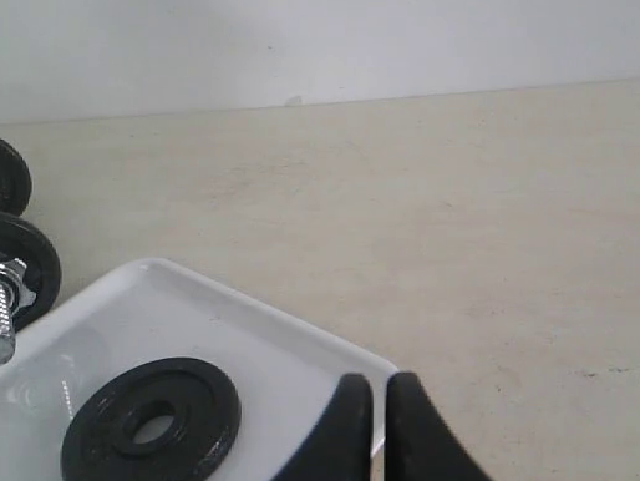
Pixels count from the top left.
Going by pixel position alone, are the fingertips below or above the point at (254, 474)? above
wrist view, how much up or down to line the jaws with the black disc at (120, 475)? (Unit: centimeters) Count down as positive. +13.8
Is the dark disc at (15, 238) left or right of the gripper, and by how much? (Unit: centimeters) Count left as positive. +23.6
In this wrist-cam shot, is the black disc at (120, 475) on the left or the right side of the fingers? left
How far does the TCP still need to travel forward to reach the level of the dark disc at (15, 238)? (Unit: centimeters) 28.1
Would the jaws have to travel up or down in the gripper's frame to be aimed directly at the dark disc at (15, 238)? down
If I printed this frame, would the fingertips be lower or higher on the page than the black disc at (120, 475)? higher
